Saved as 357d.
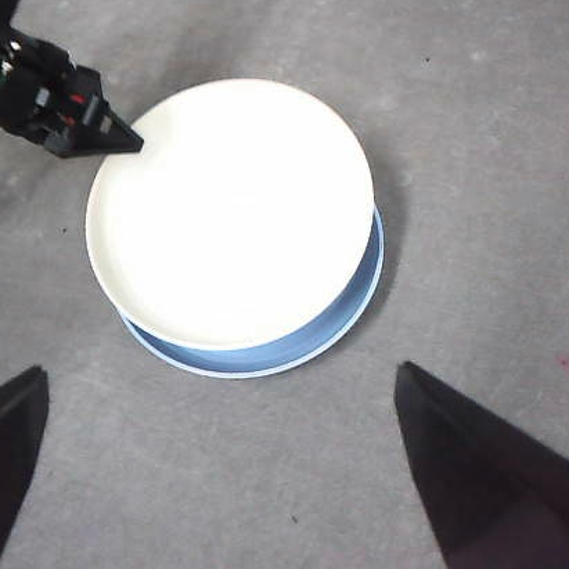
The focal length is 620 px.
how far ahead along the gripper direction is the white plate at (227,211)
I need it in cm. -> 30.4
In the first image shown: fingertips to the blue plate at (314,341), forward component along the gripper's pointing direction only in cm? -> 25.1
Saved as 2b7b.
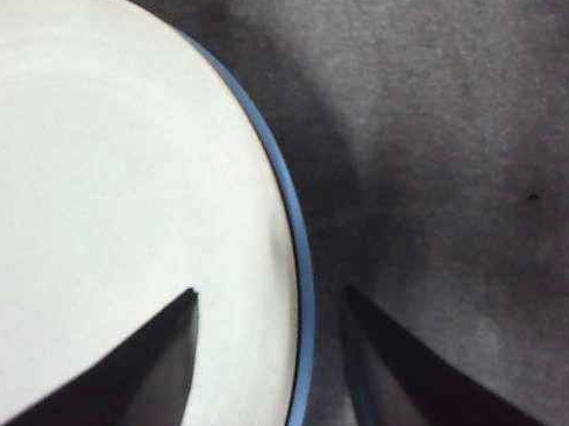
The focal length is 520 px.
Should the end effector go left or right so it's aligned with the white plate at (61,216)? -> left
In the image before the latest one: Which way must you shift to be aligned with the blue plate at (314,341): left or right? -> right
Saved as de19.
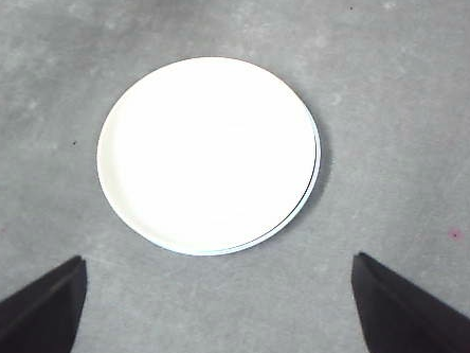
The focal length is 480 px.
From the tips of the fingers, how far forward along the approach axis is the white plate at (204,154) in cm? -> 33.3
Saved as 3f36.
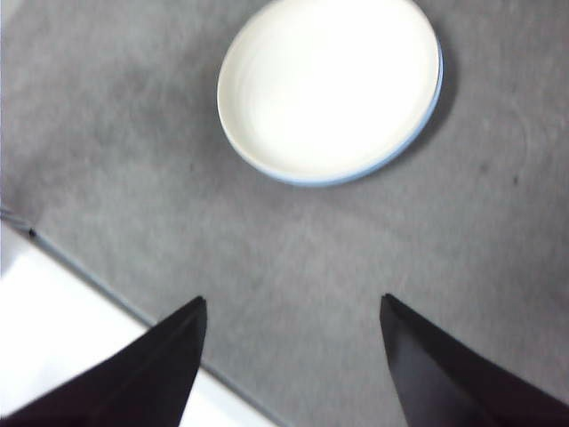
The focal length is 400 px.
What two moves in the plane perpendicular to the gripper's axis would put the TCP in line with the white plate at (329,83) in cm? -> 3.6 right; 4.7 up
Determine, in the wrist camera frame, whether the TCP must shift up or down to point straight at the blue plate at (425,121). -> up
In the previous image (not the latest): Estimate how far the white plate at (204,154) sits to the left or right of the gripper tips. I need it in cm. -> 1.4 left
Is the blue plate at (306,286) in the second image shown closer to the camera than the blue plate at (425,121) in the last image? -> yes
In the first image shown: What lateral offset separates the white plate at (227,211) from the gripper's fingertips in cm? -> 0.4 right
